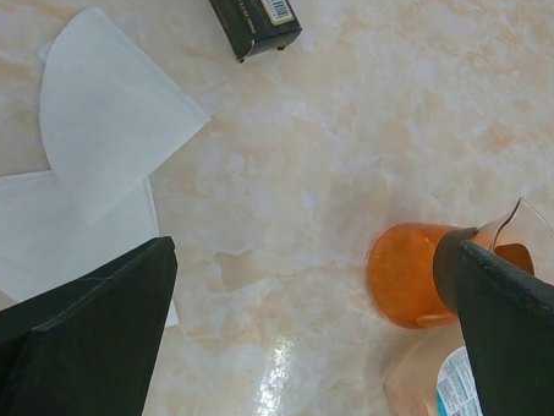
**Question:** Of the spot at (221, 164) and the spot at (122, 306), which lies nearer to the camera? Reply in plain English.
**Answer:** The spot at (122, 306) is closest.

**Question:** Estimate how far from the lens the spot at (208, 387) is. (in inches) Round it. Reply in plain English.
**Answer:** Depth: 13 inches.

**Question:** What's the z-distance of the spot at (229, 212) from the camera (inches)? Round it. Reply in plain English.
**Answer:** 14 inches or so.

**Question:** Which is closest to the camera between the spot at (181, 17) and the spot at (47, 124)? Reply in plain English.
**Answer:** The closer one is the spot at (47, 124).

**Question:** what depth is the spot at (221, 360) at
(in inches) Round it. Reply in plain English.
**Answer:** It's about 13 inches away.

